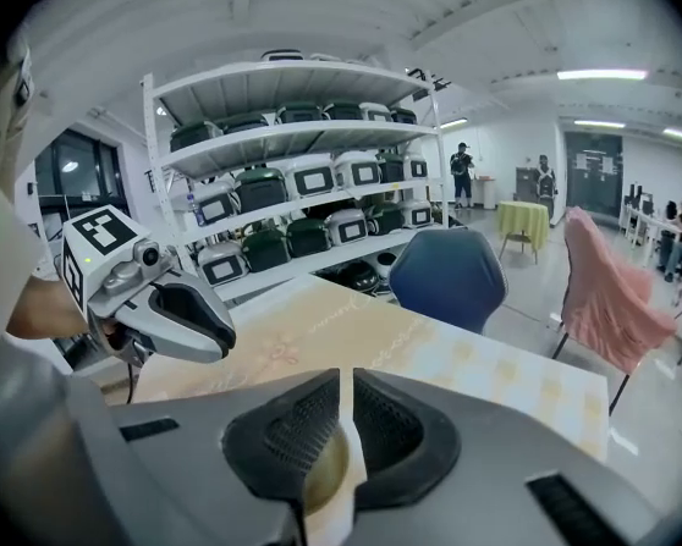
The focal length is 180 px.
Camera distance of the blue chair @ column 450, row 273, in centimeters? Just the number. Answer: 64.9
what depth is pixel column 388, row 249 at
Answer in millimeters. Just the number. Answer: 1697
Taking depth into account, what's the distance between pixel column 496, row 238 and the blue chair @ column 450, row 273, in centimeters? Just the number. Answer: 284.4
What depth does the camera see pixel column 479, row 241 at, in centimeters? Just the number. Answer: 58.8
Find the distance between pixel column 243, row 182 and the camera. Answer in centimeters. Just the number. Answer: 92.6
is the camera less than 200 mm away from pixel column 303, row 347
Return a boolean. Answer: false
